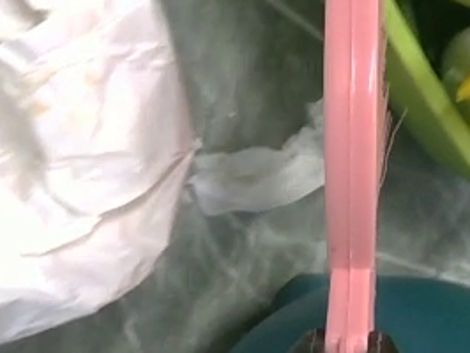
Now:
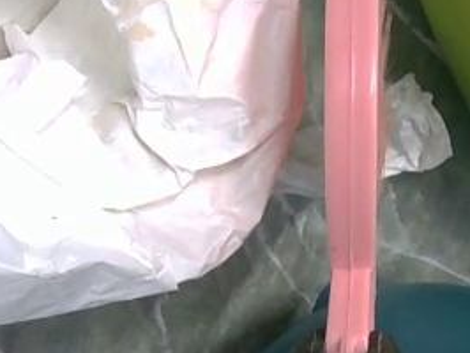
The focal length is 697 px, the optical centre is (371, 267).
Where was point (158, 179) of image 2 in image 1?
[70, 224]
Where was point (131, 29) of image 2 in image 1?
[30, 107]
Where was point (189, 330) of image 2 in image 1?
[160, 343]
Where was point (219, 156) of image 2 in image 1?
[121, 199]
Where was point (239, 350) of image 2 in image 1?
out of view
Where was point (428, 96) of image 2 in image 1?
hidden
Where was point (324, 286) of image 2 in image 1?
[281, 290]
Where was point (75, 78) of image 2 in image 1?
out of view
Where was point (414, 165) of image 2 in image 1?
hidden
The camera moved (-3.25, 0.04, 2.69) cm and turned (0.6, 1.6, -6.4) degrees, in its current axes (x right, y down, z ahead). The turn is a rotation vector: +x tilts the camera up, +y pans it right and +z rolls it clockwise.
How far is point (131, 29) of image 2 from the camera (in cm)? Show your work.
Same point in image 1: (30, 107)
Lens distortion: small
With the camera's turn undone = (30, 107) rotated by (-0.6, -1.6, 6.4) degrees = (26, 74)
Parallax in x = 26 - 131 = -105 px
Pixels from centre = 26 - 371 = -345 px
Depth = (focal length · move right - pixels from centre · move ahead) / parallax = (697 · (-3.25) - (-345) · 2.69) / (-105) = (-2265.25 - (-928.05)) / (-105) = -1337.2 / (-105) = 12.7 cm
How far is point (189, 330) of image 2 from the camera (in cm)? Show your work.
Same point in image 1: (160, 343)
Lens distortion: small
With the camera's turn undone = (160, 343) rotated by (-0.6, -1.6, 6.4) degrees = (131, 326)
Parallax in x = 131 - 189 = -58 px
Pixels from centre = 131 - 371 = -240 px
Depth = (focal length · move right - pixels from centre · move ahead) / parallax = (697 · (-3.25) - (-240) · 2.69) / (-58) = (-2265.25 - (-645.6)) / (-58) = -1619.65 / (-58) = 27.9 cm
